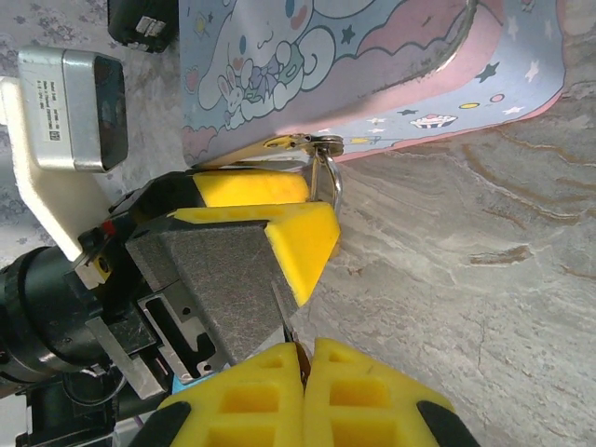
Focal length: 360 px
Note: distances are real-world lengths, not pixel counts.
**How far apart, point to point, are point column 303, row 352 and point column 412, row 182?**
~4.8 inches

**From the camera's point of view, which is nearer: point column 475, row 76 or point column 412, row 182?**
point column 475, row 76

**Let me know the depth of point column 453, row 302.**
~6.5 inches

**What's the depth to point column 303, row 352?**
~3.3 inches

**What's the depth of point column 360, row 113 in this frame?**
~4.5 inches

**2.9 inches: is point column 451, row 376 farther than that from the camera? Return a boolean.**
true

